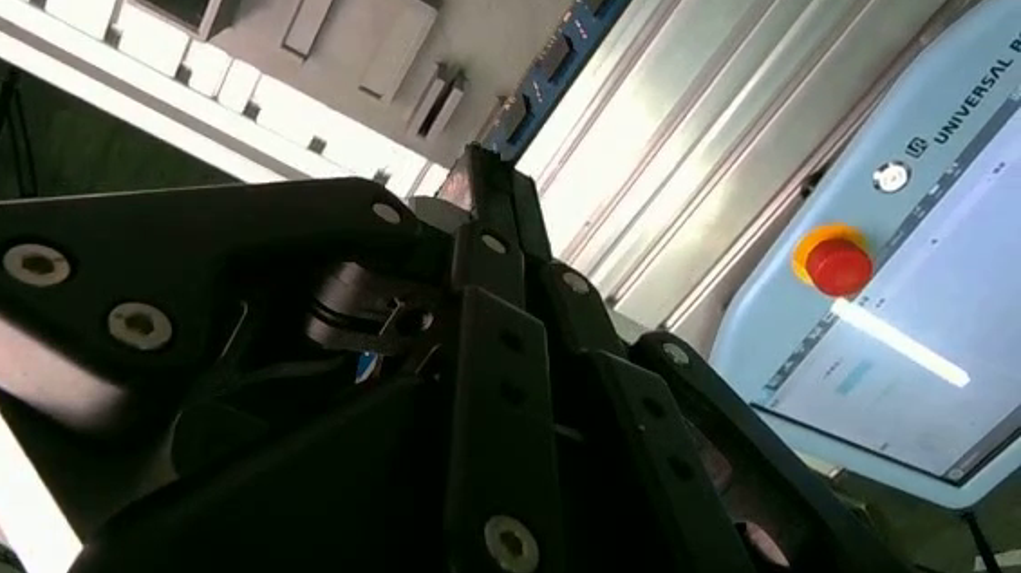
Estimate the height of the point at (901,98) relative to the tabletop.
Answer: Its height is 0.034 m.
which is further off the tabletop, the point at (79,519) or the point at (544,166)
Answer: The point at (79,519) is higher.
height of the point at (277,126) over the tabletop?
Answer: Its height is 0.000 m.
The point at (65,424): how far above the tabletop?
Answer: Its height is 0.320 m.
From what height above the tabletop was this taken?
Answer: The camera is at 0.371 m.
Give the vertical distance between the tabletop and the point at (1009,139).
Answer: Its height is 0.030 m.
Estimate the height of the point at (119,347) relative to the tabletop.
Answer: It's 0.317 m up.
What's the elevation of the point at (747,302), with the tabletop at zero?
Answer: Its height is 0.034 m.
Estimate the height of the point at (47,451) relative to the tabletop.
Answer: It's 0.323 m up.
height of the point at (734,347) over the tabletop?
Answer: It's 0.034 m up.
